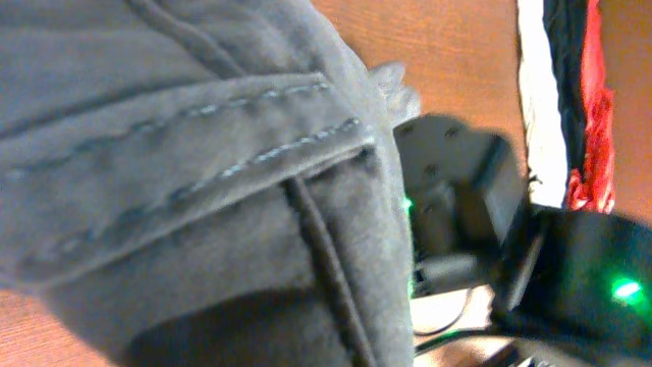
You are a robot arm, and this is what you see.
Depth check: which is nearer the camera, the spot at pixel (432,323) or the spot at pixel (576,15)?

spot at pixel (432,323)

What depth would a depth sensor at the camera report for the spot at pixel (607,330), in centimeters?

14.5

Judging from the image, how far is the spot at pixel (432,323) from the spot at pixel (440,191), in centimeters?

35.7

Is it the spot at pixel (523,303) or the spot at pixel (613,30) that's farther from the camera?

spot at pixel (613,30)

Checking: how far is the spot at pixel (440,191) from my camera right now, in centimeters?

15.6

The spot at pixel (558,345) is less than 30 cm from camera, true? Answer yes or no.

yes

